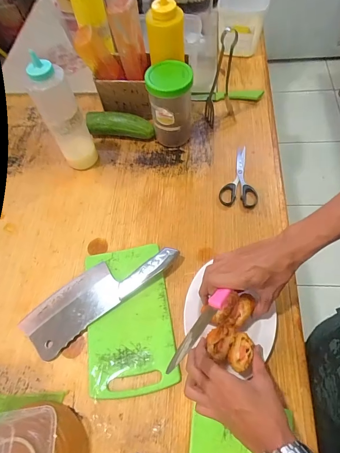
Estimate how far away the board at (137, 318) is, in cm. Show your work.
Edges: (113, 252), (137, 396)
Actual size across the view ≈ 24.6 cm
Size in the image = √((137 - 113)² + (396 - 252)²) = 146 px
Focal length ≈ 290 px
Distance from the camera = focal length · actual size / size in the image = 290 · 24.6 / 146 = 48.9 cm
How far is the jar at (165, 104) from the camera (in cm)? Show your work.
Edges: (168, 60), (168, 148)
Actual size across the view ≈ 18.2 cm
Size in the image = 148 - 60 = 88 px
Distance from the camera = focal length · actual size / size in the image = 290 · 18.2 / 88 = 60.0 cm
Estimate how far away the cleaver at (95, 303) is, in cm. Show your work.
Edges: (39, 355), (171, 248)
Actual size across the view ≈ 29.3 cm
Size in the image = √((171 - 39)² + (355 - 248)²) = 170 px
Distance from the camera = focal length · actual size / size in the image = 290 · 29.3 / 170 = 50.0 cm
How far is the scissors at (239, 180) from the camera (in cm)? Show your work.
Edges: (238, 150), (253, 208)
Actual size across the view ≈ 12.5 cm
Size in the image = √((253 - 238)² + (208 - 150)²) = 60 px
Distance from the camera = focal length · actual size / size in the image = 290 · 12.5 / 60 = 60.4 cm
